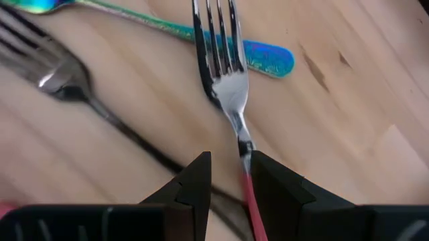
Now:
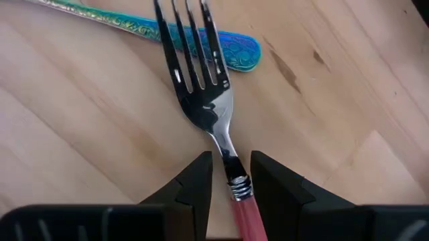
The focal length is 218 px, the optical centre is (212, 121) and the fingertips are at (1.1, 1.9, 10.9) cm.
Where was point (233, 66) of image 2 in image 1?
[270, 73]
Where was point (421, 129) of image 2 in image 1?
out of view
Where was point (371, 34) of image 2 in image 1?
[389, 40]
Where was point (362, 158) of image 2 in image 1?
[382, 149]
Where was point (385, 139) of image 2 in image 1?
[402, 133]
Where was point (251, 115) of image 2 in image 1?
[285, 109]
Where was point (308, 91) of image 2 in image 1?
[334, 88]
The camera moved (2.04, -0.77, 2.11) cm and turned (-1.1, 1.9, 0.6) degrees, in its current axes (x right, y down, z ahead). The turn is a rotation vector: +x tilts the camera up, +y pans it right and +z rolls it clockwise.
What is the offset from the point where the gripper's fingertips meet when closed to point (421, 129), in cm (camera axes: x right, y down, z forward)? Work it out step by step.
Same point in image 1: out of view, so can't triangulate
Depth by eye ≈ 13.0 cm
Right of the camera = (x - centre x) * depth / focal length = (421 - 212) * 13.0 / 218 = 12.5 cm
Down from the camera = (y - centre y) * depth / focal length = (129 - 121) * 13.0 / 218 = 0.5 cm
From the fingertips = (right, down, depth) - fingertips = (12.5, 0.5, 13.0) - (1.1, 1.9, 10.9) = (11.4, -1.4, 2.1) cm
Would the fingertips close on that exact spot? no
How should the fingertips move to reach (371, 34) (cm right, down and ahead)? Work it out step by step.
Same point in image 1: (389, 40)
Lens distortion: small
Corrected for the turn = (389, 40) rotated by (1.1, -1.9, -0.6) degrees = (378, 36)
Shift in x = 378 - 371 = 7 px, too small to triangulate
Depth by eye ≈ 11.9 cm
Right of the camera = (x - centre x) * depth / focal length = (371 - 212) * 11.9 / 218 = 8.7 cm
Down from the camera = (y - centre y) * depth / focal length = (34 - 121) * 11.9 / 218 = -4.7 cm
From the fingertips = (right, down, depth) - fingertips = (8.7, -4.7, 11.9) - (1.1, 1.9, 10.9) = (7.6, -6.6, 1.0) cm
Would the fingertips close on that exact spot? no
